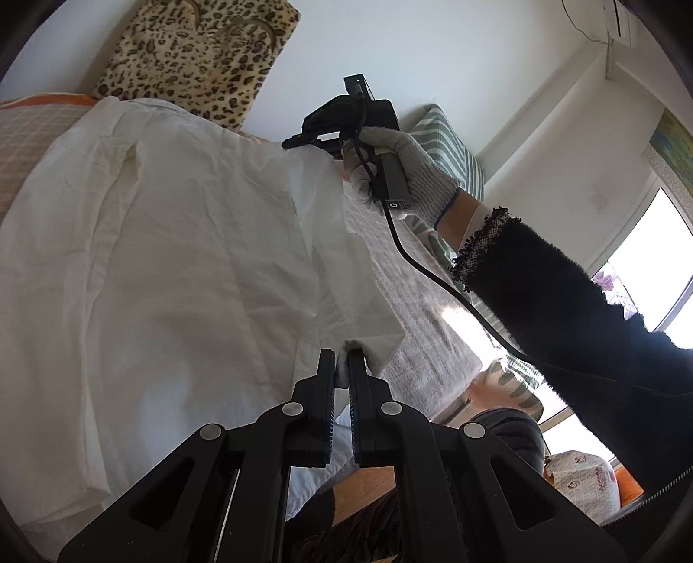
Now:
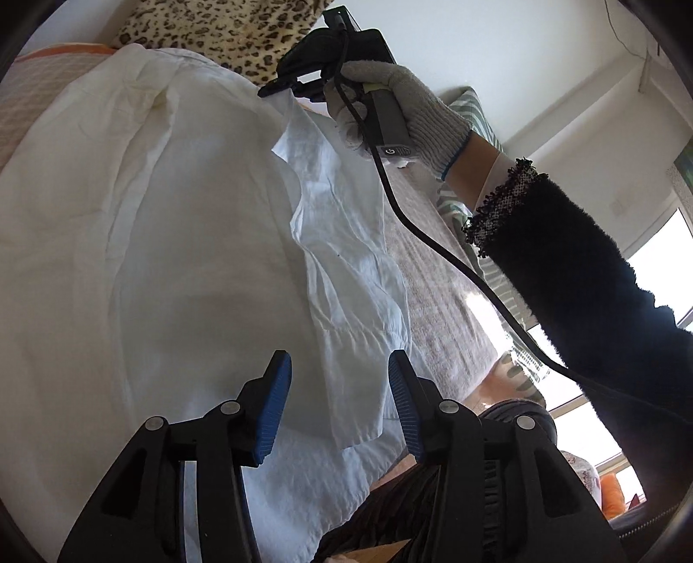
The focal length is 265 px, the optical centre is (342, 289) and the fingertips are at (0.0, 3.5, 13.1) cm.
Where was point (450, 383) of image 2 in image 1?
[416, 393]
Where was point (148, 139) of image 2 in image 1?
[121, 190]
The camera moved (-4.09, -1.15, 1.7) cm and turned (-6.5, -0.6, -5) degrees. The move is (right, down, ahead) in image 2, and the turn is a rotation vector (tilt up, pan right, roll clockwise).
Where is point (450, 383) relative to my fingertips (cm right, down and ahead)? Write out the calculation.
In image 1: (416, 393)
Lens distortion: too large to triangulate
Depth by eye ≈ 24.9 cm
Right of the camera ≈ 11.4 cm
Down from the camera ≈ 9.9 cm
Offset = (right, down, depth) - fingertips = (11.4, 9.9, 24.9) - (0.0, 3.5, 13.1) = (11.4, 6.4, 11.8) cm
Between the fingers? no
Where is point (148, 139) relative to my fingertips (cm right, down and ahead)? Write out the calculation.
In image 1: (121, 190)
Lens distortion: too large to triangulate
Depth by eye ≈ 14.1 cm
Right of the camera ≈ -15.3 cm
Down from the camera ≈ -11.8 cm
Offset = (right, down, depth) - fingertips = (-15.3, -11.8, 14.1) - (0.0, 3.5, 13.1) = (-15.3, -15.3, 1.0) cm
Between the fingers? no
